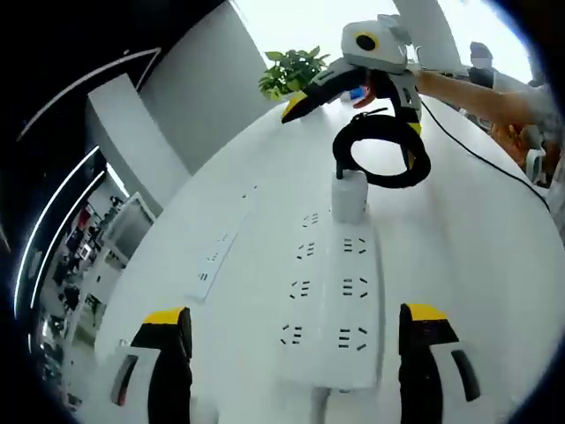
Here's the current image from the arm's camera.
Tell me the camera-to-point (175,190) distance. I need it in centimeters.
224 cm
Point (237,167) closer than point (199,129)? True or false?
true
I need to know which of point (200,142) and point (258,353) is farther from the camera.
point (200,142)
